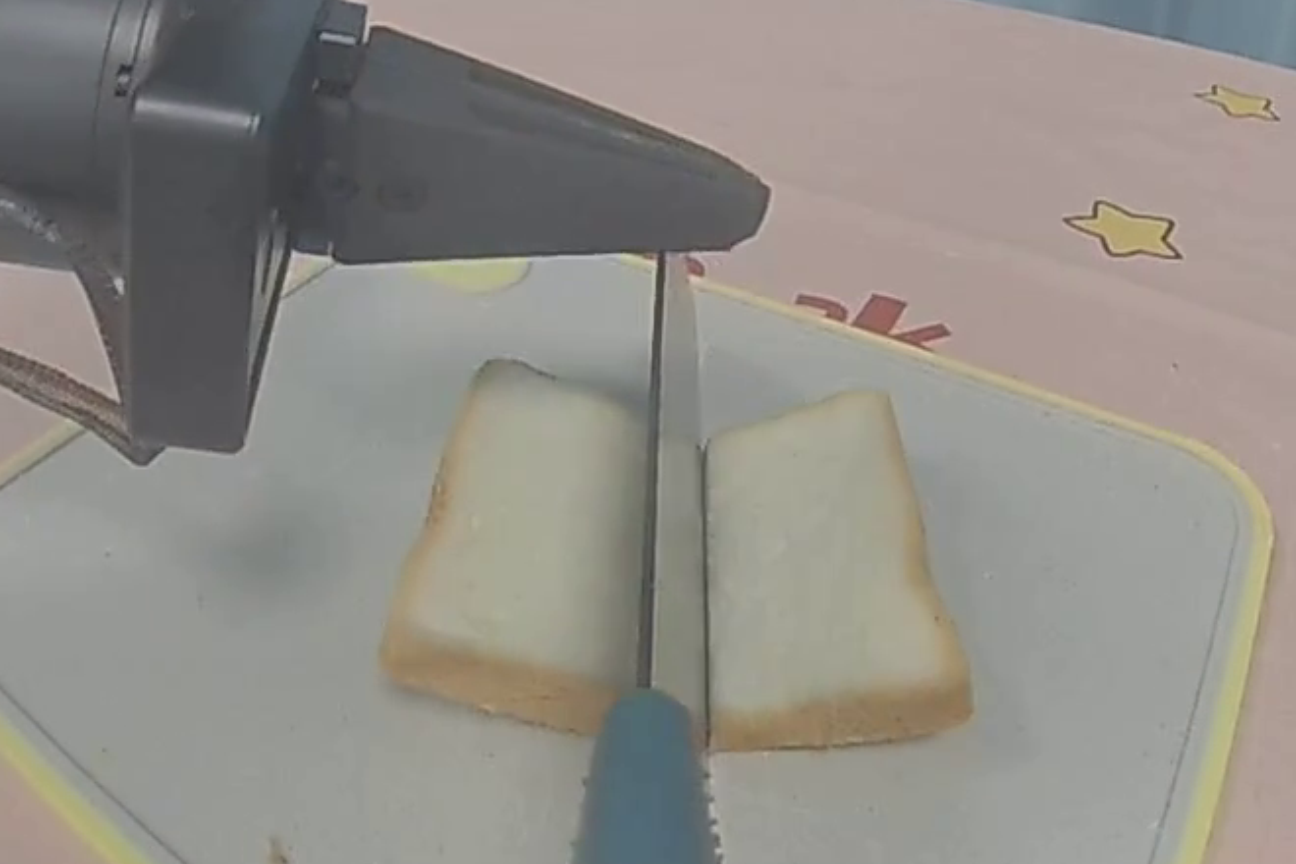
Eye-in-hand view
Query: Would you mind estimating how wide the slice at (829,637) is? Measure in centimetres. A rough figure will do. Return JSON.
Result: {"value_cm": 4}
Query: Give me the range from the camera to the blade at (672,501). Measure in centimetres. A rough figure will do. Return JSON.
Result: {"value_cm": 20}
